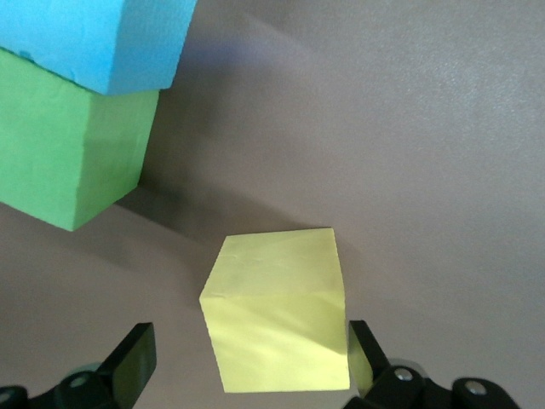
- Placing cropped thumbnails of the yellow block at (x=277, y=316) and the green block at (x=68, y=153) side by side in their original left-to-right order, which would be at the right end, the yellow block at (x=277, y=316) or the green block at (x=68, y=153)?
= the yellow block
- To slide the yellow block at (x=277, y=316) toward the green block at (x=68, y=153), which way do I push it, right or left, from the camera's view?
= left
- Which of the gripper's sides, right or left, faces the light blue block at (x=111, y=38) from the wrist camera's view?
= left
